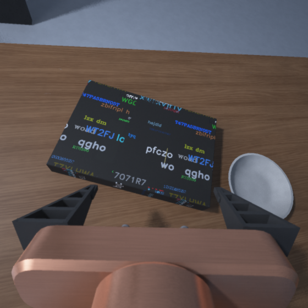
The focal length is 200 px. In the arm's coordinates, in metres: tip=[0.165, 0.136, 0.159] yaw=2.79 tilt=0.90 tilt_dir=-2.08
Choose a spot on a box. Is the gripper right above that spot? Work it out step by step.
Box: at (138, 146)
Where the gripper would land if lowered vertically: (142, 205)
Gap right in the picture ≈ -0.013 m
Gap up in the picture ≈ 0.070 m
Picture right, in the arm's axes = (cos(yaw), sin(yaw)) = (cos(2.79), sin(2.79)) = (-0.939, 0.344)
Picture up, in the arm's axes = (-sin(yaw), cos(yaw)) = (-0.344, -0.939)
Move = gap right × picture right + gap up × picture up = -0.013 × (-0.939, 0.344) + 0.070 × (-0.344, -0.939) = (-0.012, -0.070) m
New position = tip + move = (0.165, 0.136) + (-0.012, -0.070) = (0.153, 0.066) m
Distance to move = √((-0.012)² + (-0.070)²) = 0.071 m
Lined up (within 0.02 m)? 0.071 ≥ 0.02, so no
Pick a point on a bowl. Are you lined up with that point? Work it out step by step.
Bowl: at (261, 183)
Where the gripper would land if lowered vertically: (142, 205)
Gap right in the picture ≈ 0.177 m
Gap up in the picture ≈ 0.040 m
Picture right, in the arm's axes = (cos(yaw), sin(yaw)) = (cos(2.79), sin(2.79)) = (-0.939, 0.344)
Picture up, in the arm's axes = (-sin(yaw), cos(yaw)) = (-0.344, -0.939)
Move = gap right × picture right + gap up × picture up = 0.177 × (-0.939, 0.344) + 0.040 × (-0.344, -0.939) = (-0.180, 0.023) m
New position = tip + move = (0.165, 0.136) + (-0.180, 0.023) = (-0.015, 0.159) m
Distance to move = √((-0.180)² + 0.023²) = 0.181 m
Lined up (within 0.02 m)? 0.181 ≥ 0.02, so no
